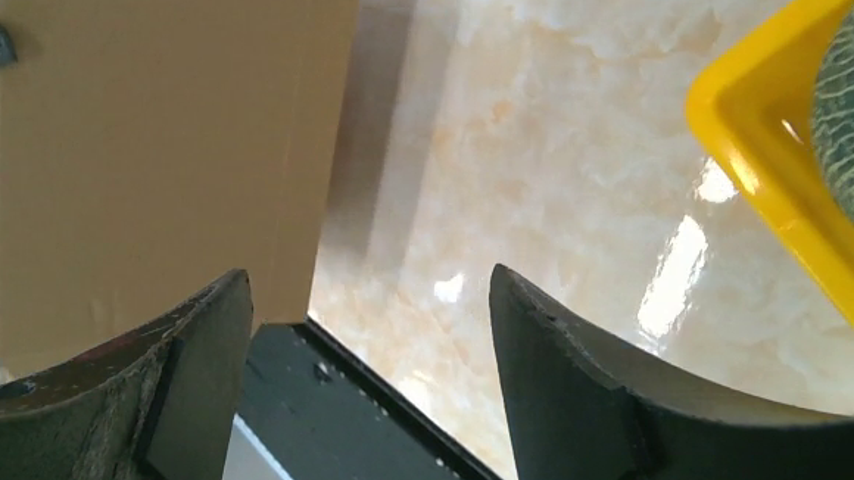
Which is it for the cardboard at pixel 147,155 to reach the melon at pixel 835,86: farther from the camera, or closer to it?
[a] closer [b] farther
[a] closer
Which side is the cardboard at pixel 147,155 on compared to the melon at pixel 835,86 in the image, right or left?
[a] left [b] right
[a] left
